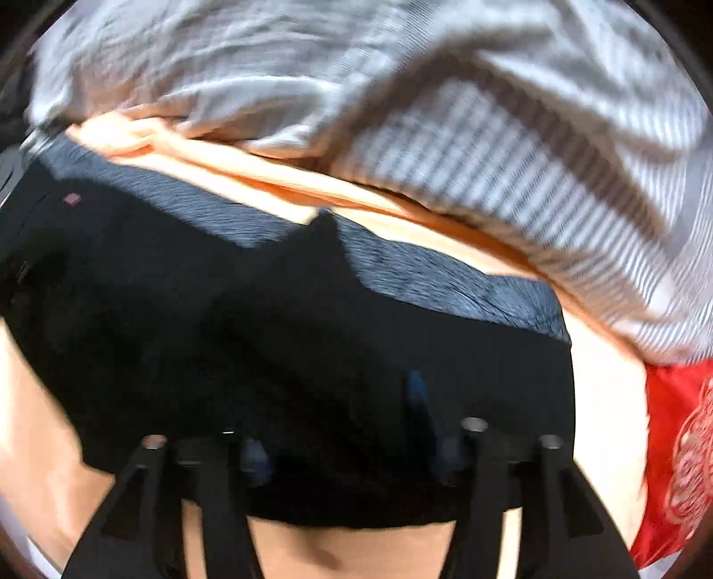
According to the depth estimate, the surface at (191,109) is sixteen centimetres from the camera.
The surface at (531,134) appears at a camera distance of thirteen centimetres.
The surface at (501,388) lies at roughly fourteen centimetres from the camera.
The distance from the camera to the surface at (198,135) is nineteen centimetres.
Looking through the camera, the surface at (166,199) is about fifteen centimetres away.
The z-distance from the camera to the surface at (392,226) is twenty centimetres.
